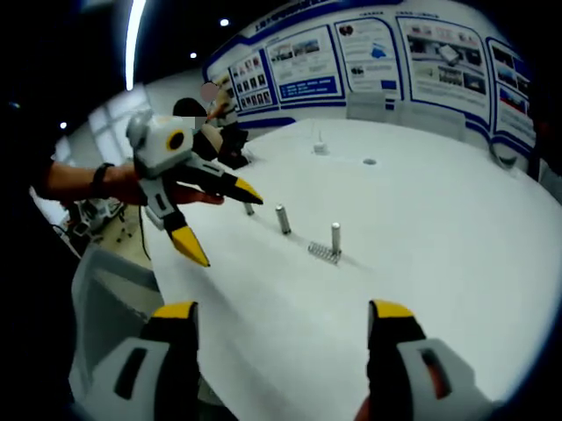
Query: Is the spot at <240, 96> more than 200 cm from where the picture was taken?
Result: yes
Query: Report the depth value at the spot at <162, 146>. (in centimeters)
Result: approx. 16.2 cm
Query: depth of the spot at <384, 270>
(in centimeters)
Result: approx. 22.4 cm
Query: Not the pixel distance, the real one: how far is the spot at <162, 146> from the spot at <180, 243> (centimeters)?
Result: approx. 11.0 cm
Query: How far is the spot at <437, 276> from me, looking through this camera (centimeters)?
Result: approx. 18.5 cm
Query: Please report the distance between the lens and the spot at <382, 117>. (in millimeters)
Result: approx. 1476 mm
